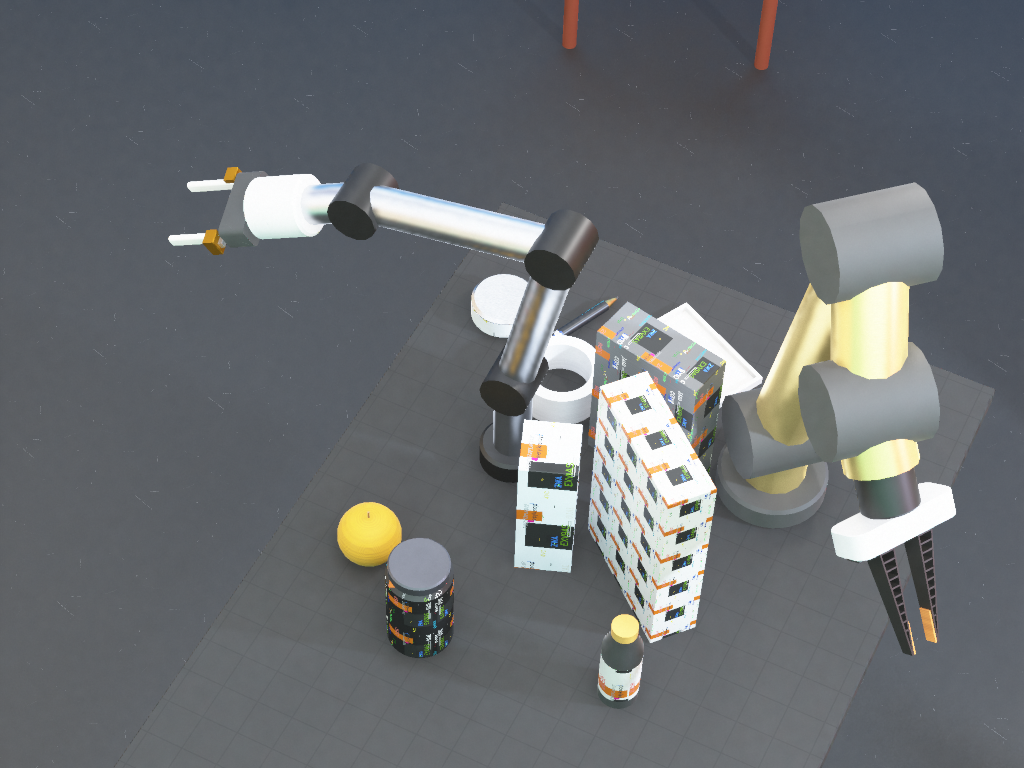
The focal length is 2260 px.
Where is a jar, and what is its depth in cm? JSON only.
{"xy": [419, 597], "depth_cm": 248.7}
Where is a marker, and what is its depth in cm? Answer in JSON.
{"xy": [585, 318], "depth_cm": 289.1}
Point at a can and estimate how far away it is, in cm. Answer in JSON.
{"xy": [497, 303], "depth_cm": 287.4}
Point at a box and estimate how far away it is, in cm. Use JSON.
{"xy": [650, 506], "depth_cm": 244.8}
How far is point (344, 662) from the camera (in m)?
2.579
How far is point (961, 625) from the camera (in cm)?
364.6
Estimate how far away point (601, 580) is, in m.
2.657
